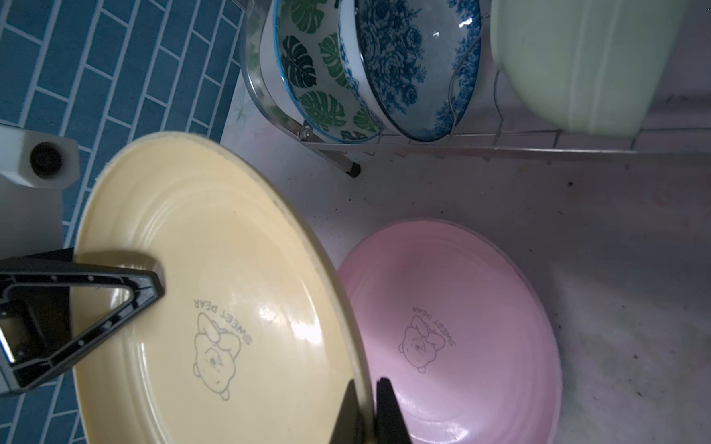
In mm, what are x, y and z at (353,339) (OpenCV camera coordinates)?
(0, 30, 73)

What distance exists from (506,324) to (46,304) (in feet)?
0.898

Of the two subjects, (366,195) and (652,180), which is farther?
(366,195)

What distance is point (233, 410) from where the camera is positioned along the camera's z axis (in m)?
0.131

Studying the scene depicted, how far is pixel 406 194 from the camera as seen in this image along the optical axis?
0.911 feet

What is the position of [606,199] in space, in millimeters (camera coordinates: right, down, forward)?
(168, -14, 176)

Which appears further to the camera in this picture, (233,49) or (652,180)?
(233,49)

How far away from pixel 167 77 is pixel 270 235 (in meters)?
0.636

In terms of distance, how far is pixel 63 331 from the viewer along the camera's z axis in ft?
0.522

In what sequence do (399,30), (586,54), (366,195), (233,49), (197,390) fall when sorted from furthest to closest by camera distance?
(233,49), (366,195), (399,30), (197,390), (586,54)

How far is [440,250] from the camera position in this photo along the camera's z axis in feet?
0.692

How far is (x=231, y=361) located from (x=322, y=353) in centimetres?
5.6

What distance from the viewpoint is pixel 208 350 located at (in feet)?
0.458

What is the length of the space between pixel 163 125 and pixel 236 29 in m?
0.269

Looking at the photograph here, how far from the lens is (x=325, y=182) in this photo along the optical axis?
14.16 inches

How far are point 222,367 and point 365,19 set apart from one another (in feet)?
0.739

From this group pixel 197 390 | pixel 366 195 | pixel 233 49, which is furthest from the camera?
pixel 233 49

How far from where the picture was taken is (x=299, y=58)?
0.229 metres

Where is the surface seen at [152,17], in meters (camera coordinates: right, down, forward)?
(-0.380, -0.358, 0.549)

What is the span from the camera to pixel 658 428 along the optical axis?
138 mm

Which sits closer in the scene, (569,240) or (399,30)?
(569,240)

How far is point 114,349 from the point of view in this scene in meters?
0.160

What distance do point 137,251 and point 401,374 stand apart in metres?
0.203
